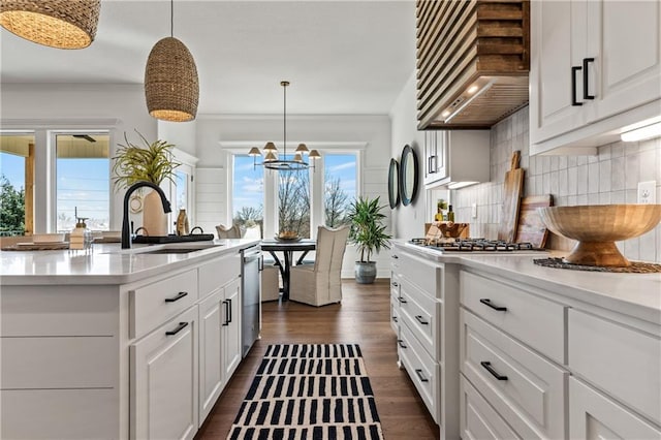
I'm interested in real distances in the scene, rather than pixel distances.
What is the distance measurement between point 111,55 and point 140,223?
224 centimetres

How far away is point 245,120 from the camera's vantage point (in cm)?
686

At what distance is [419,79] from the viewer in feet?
9.08

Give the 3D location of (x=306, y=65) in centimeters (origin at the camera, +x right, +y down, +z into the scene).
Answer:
(-29, -188, 466)

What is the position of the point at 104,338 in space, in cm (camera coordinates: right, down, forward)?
(-63, 33, 107)

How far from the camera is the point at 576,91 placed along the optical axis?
1340 millimetres

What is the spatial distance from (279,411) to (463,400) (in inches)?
39.3

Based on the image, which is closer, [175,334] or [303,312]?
[175,334]

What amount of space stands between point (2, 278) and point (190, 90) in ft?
5.38

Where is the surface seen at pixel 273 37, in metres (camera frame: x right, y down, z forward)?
(-0.59, -1.89, 3.97)

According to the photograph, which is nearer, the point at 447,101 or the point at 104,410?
the point at 104,410

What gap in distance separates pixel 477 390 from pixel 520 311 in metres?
0.52

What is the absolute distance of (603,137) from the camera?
145 cm

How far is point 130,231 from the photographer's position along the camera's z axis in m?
2.15

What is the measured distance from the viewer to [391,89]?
18.0ft

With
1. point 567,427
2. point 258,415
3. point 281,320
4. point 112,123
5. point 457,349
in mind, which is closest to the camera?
point 567,427

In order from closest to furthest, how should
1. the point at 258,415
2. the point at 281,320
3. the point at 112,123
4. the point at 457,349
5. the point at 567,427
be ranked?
the point at 567,427 → the point at 457,349 → the point at 258,415 → the point at 281,320 → the point at 112,123

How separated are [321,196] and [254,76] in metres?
2.52

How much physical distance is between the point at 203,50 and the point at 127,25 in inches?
30.4

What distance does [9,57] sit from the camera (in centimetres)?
457

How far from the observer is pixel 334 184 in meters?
7.00

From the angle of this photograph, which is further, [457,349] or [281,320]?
[281,320]

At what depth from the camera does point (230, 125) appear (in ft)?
22.5
